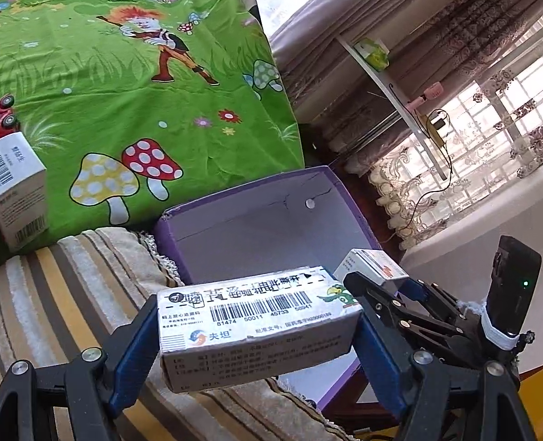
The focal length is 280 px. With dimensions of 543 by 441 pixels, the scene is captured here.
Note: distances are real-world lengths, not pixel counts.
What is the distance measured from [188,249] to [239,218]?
0.349ft

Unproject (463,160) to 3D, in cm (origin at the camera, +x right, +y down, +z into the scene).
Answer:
(119.2, -37.1, 140.4)

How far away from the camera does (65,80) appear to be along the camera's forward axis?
0.718 feet

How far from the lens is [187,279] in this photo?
0.711 feet

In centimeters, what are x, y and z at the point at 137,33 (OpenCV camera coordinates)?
(-20.8, -30.1, 33.3)

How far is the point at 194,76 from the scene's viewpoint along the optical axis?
1.189 ft

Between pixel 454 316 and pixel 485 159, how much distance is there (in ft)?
5.544

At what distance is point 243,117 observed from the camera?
380 mm

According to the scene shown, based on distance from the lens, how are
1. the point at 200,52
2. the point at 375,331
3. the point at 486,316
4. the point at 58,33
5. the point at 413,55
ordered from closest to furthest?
1. the point at 375,331
2. the point at 486,316
3. the point at 58,33
4. the point at 200,52
5. the point at 413,55

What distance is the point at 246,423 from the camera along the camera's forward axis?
109 mm

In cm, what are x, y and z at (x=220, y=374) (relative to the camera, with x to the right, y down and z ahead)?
(-1.7, 5.4, 8.6)

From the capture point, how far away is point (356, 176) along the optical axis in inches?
71.86

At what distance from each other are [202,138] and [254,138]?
88 mm

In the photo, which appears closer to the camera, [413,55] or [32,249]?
[32,249]

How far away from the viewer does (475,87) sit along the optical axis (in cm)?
112.8

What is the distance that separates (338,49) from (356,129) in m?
0.652

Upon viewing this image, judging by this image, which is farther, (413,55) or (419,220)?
(419,220)

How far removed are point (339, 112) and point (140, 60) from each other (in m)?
1.542

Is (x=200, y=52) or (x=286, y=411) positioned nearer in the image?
(x=286, y=411)

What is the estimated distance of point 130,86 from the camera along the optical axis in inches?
10.89

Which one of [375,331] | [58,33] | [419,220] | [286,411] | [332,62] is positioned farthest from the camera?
[419,220]

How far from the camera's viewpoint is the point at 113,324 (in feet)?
0.375

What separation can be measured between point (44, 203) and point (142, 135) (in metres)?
0.142
